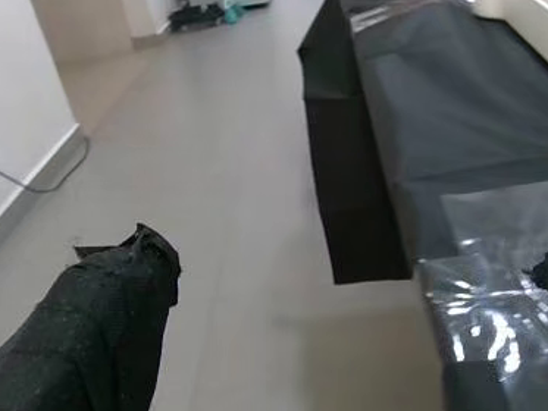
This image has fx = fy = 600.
Could you work out the distance between the spot at pixel [35, 354] and the spot at pixel [385, 12]? I need it in cm. No need to be exact.
49

Let me know the depth of the spot at pixel [135, 398]. I need it in cm. No need to be exact.
8

Which is nearest the camera out of the spot at pixel [422, 87] and the spot at pixel [385, 12]?
spot at pixel [422, 87]

Which is closer: the spot at pixel [58, 370], the spot at pixel [470, 347]?
spot at pixel [58, 370]

Is distance camera to the spot at pixel [35, 354] smaller than 9 centimeters? True or false?
true

What is the depth value of the spot at pixel [60, 301]? I need it in cm. No need to be exact.
8

